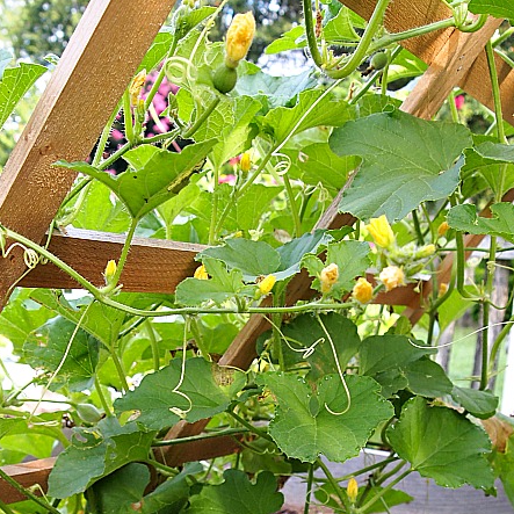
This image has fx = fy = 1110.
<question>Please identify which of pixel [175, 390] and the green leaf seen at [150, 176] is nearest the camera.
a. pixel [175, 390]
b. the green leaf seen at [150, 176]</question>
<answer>b. the green leaf seen at [150, 176]</answer>
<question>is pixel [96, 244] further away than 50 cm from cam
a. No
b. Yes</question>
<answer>b. Yes</answer>
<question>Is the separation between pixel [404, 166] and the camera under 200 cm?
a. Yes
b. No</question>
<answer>a. Yes</answer>
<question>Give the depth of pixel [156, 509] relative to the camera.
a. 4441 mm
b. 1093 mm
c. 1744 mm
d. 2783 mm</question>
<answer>b. 1093 mm</answer>
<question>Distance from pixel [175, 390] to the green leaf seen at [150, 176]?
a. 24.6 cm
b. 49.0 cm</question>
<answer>a. 24.6 cm</answer>
